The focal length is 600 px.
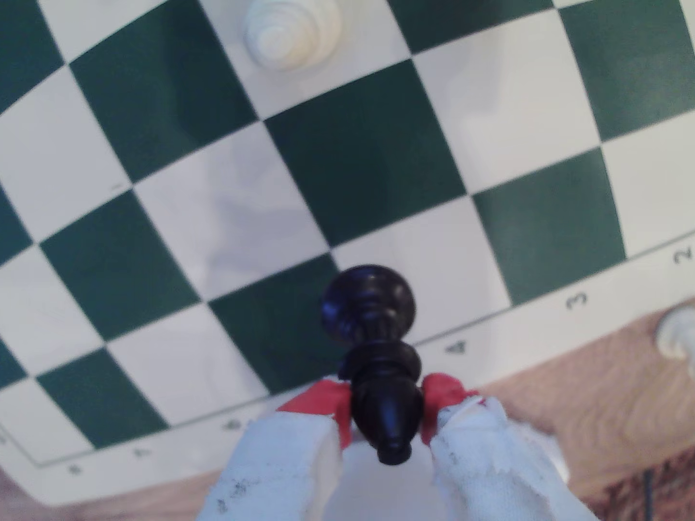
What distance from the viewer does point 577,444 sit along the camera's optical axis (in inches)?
7.37

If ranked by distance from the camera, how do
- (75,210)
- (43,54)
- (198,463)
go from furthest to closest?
1. (198,463)
2. (75,210)
3. (43,54)

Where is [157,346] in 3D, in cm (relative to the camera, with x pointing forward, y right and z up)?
(16.3, -5.5, -2.5)

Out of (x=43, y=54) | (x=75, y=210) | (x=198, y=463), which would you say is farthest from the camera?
(x=198, y=463)

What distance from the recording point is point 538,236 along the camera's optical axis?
14.7cm

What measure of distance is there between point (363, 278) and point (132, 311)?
71mm

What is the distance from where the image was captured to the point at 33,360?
0.166 metres

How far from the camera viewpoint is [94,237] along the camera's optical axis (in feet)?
0.478

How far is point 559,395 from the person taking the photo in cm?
17.6

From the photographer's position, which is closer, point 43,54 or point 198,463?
point 43,54

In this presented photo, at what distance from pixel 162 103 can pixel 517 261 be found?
0.320ft

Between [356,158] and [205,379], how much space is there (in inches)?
3.14

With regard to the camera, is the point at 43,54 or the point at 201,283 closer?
the point at 43,54

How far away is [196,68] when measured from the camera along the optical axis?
0.126 m

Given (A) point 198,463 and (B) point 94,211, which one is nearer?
(B) point 94,211

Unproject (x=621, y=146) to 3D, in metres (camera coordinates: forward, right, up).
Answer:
(0.135, 0.069, 0.029)

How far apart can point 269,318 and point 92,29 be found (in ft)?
0.298

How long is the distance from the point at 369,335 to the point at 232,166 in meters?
0.052

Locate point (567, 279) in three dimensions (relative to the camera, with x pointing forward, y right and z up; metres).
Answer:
(0.154, 0.060, -0.005)

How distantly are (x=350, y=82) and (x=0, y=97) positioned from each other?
93 mm

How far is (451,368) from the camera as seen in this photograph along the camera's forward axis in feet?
0.551

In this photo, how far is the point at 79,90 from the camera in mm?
127

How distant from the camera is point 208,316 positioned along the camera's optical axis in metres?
0.158
